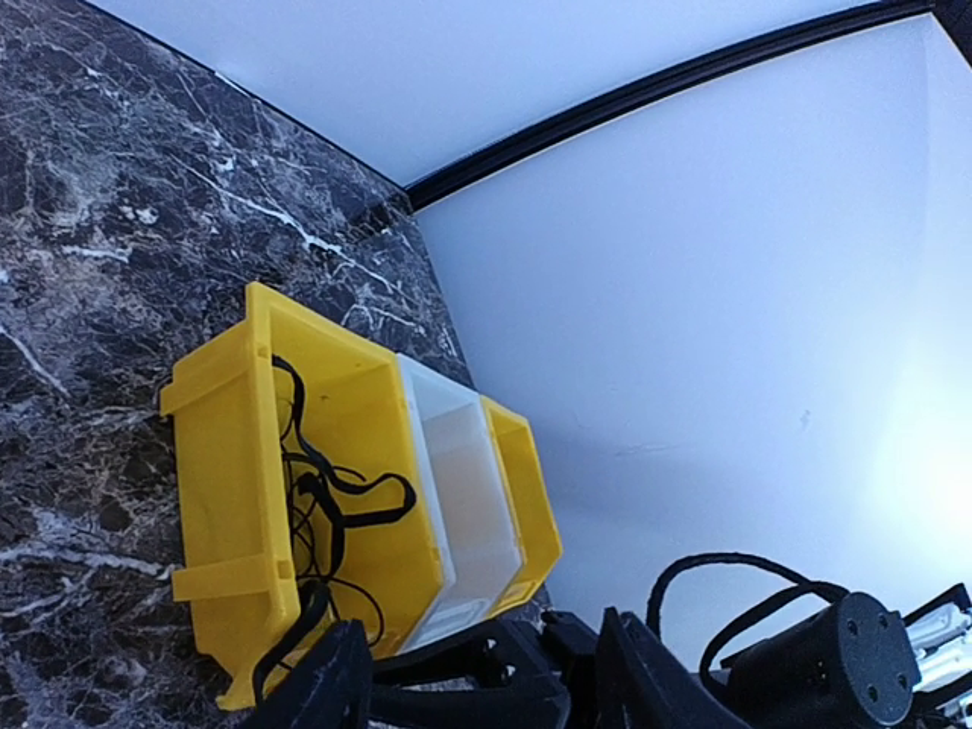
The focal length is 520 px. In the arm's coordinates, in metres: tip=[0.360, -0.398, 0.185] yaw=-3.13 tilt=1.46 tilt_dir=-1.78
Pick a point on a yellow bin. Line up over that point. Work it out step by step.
Yellow bin: pixel (535, 524)
Where the gripper would land: (98, 670)
Gap right in the picture: about 0.304 m
Gap up in the picture: about 0.246 m
Picture right, in the arm's axes = (cos(yaw), sin(yaw)) = (cos(-3.13), sin(-3.13)) = (-1.000, -0.012)
Picture up, in the arm's axes = (-sin(yaw), cos(yaw)) = (0.012, -1.000)
Move = gap right * picture right + gap up * picture up = 0.304 * (-1.000, -0.012) + 0.246 * (0.012, -1.000) = (-0.301, -0.250) m
New position = tip + move = (0.360, -0.398) + (-0.301, -0.250) = (0.059, -0.648) m
Length of the move = sqrt((-0.301)^2 + (-0.250)^2) = 0.391 m
Already lined up (within 0.02 m)? 0.391 >= 0.02, so no
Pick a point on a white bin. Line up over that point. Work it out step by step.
White bin: pixel (453, 444)
Where the gripper would land: (98, 670)
Gap right in the picture: about 0.162 m
Gap up in the picture: about 0.239 m
Picture right, in the arm's axes = (cos(yaw), sin(yaw)) = (cos(-3.13), sin(-3.13)) = (-1.000, -0.012)
Picture up, in the arm's axes = (-sin(yaw), cos(yaw)) = (0.012, -1.000)
Move = gap right * picture right + gap up * picture up = 0.162 * (-1.000, -0.012) + 0.239 * (0.012, -1.000) = (-0.159, -0.241) m
New position = tip + move = (0.360, -0.398) + (-0.159, -0.241) = (0.201, -0.639) m
Length of the move = sqrt((-0.159)^2 + (-0.241)^2) = 0.289 m
Already lined up (within 0.02 m)? 0.289 >= 0.02, so no
